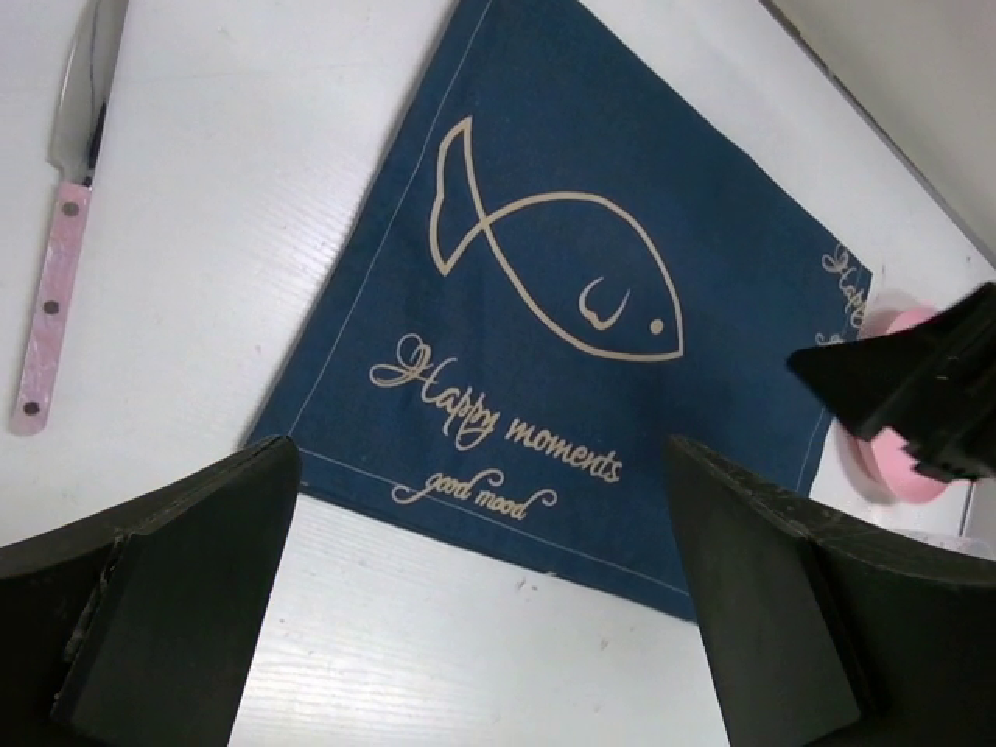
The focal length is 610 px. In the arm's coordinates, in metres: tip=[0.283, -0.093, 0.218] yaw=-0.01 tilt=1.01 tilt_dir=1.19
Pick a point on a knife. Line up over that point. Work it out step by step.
Knife: at (73, 148)
Spot straight below the gripper: (303, 421)
Error right in the image ≈ -0.104 m
Error up in the image ≈ 0.130 m
Image right, in the arm's axes = (cos(yaw), sin(yaw)) = (cos(-0.01), sin(-0.01)) = (1.000, -0.010)
Image up, in the arm's axes = (-sin(yaw), cos(yaw)) = (0.010, 1.000)
Move = error right × image right + error up × image up = -0.104 × (1.000, -0.010) + 0.130 × (0.010, 1.000) = (-0.103, 0.131) m
Goal = tip + move = (0.283, -0.093) + (-0.103, 0.131) = (0.180, 0.038) m
Distance to move = √((-0.103)² + 0.131²) = 0.167 m
Lined up already (within 0.02 m)? 0.167 ≥ 0.02, so no
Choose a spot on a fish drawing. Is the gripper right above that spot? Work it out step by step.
Fish drawing: at (651, 318)
Spot straight below the gripper: (303, 421)
Error right in the image ≈ 0.250 m
Error up in the image ≈ 0.070 m
Image right, in the arm's axes = (cos(yaw), sin(yaw)) = (cos(-0.01), sin(-0.01)) = (1.000, -0.010)
Image up, in the arm's axes = (-sin(yaw), cos(yaw)) = (0.010, 1.000)
Move = error right × image right + error up × image up = 0.250 × (1.000, -0.010) + 0.070 × (0.010, 1.000) = (0.251, 0.068) m
Goal = tip + move = (0.283, -0.093) + (0.251, 0.068) = (0.534, -0.025) m
Distance to move = √(0.251² + 0.068²) = 0.260 m
Lined up (within 0.02 m)? 0.260 ≥ 0.02, so no
